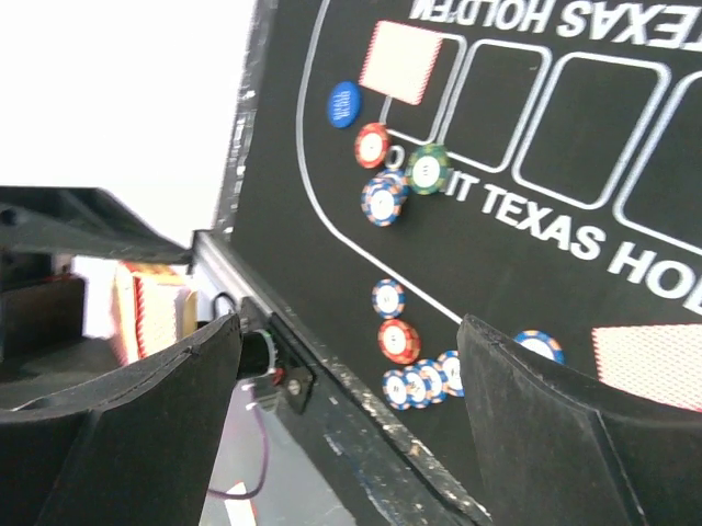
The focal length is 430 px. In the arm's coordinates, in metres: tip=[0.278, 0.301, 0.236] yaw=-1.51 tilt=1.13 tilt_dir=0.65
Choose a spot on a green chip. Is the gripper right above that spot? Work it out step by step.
Green chip: at (428, 167)
Spot straight below the gripper: (593, 294)
Offset right in the picture ≈ -0.130 m
Offset up in the picture ≈ 0.105 m
Picture right, in the arm's axes = (cos(yaw), sin(yaw)) = (cos(-1.51), sin(-1.51)) = (0.061, -0.998)
Picture up, in the arm's axes = (-sin(yaw), cos(yaw)) = (0.998, 0.061)
Move = offset right · picture right + offset up · picture up = -0.130 · (0.061, -0.998) + 0.105 · (0.998, 0.061) = (0.097, 0.136) m
Goal = tip + move = (0.278, 0.301) + (0.097, 0.136) = (0.375, 0.437) m
Distance to move = √(0.097² + 0.136²) = 0.167 m
Lined up (within 0.02 m)? 0.167 ≥ 0.02, so no
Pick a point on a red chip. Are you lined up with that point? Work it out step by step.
Red chip: at (374, 139)
Spot straight below the gripper: (593, 294)
Offset right in the picture ≈ -0.193 m
Offset up in the picture ≈ 0.141 m
Picture right, in the arm's axes = (cos(yaw), sin(yaw)) = (cos(-1.51), sin(-1.51)) = (0.061, -0.998)
Picture up, in the arm's axes = (-sin(yaw), cos(yaw)) = (0.998, 0.061)
Move = offset right · picture right + offset up · picture up = -0.193 · (0.061, -0.998) + 0.141 · (0.998, 0.061) = (0.129, 0.201) m
Goal = tip + move = (0.278, 0.301) + (0.129, 0.201) = (0.407, 0.502) m
Distance to move = √(0.129² + 0.201²) = 0.239 m
Lined up (within 0.02 m)? 0.239 ≥ 0.02, so no
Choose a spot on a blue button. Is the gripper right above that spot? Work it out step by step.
Blue button: at (344, 99)
Spot straight below the gripper: (593, 294)
Offset right in the picture ≈ -0.249 m
Offset up in the picture ≈ 0.199 m
Picture right, in the arm's axes = (cos(yaw), sin(yaw)) = (cos(-1.51), sin(-1.51)) = (0.061, -0.998)
Picture up, in the arm's axes = (-sin(yaw), cos(yaw)) = (0.998, 0.061)
Move = offset right · picture right + offset up · picture up = -0.249 · (0.061, -0.998) + 0.199 · (0.998, 0.061) = (0.183, 0.261) m
Goal = tip + move = (0.278, 0.301) + (0.183, 0.261) = (0.461, 0.562) m
Distance to move = √(0.183² + 0.261²) = 0.319 m
Lined up (within 0.02 m)? 0.319 ≥ 0.02, so no
